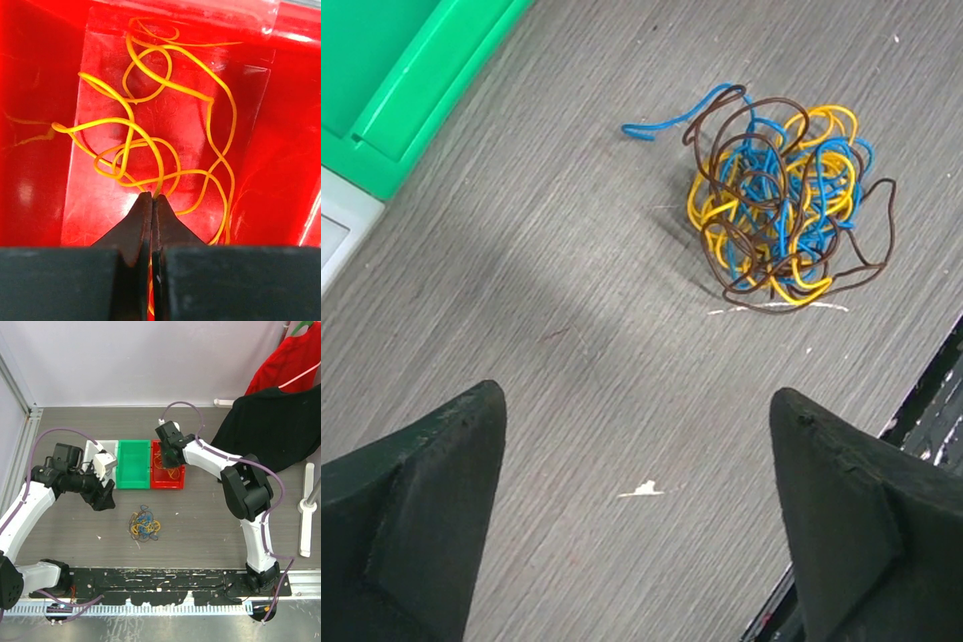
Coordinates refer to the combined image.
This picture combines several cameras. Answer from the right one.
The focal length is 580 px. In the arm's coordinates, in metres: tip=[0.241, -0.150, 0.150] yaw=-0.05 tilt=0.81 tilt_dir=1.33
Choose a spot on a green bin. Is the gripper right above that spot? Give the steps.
Green bin: at (425, 81)
Where the gripper would land: (583, 338)
Offset right in the picture ~ -0.063 m
Offset up in the picture ~ 0.104 m
Picture right, in the arm's axes = (cos(yaw), sin(yaw)) = (cos(-0.05), sin(-0.05)) = (0.999, -0.050)
Picture up, in the arm's axes = (-sin(yaw), cos(yaw)) = (0.050, 0.999)
Move = offset right * picture right + offset up * picture up = -0.063 * (0.999, -0.050) + 0.104 * (0.050, 0.999) = (-0.058, 0.107) m
New position = tip + move = (0.241, -0.150) + (-0.058, 0.107) = (0.183, -0.043) m
Distance to move = sqrt((-0.058)**2 + 0.107**2) = 0.122 m
Lined up (within 0.02 m)? 0.122 >= 0.02, so no
